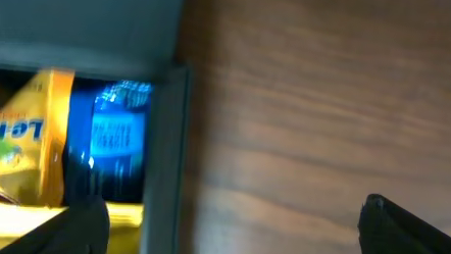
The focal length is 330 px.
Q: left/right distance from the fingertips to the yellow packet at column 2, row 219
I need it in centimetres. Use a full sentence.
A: Laterally, the yellow packet at column 2, row 219 lies away from the gripper tips by 8.0 cm left.
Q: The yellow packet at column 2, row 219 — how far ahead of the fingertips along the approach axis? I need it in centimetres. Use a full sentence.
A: The forward distance from the fingertips along the approach axis to the yellow packet at column 2, row 219 is 1.5 cm.
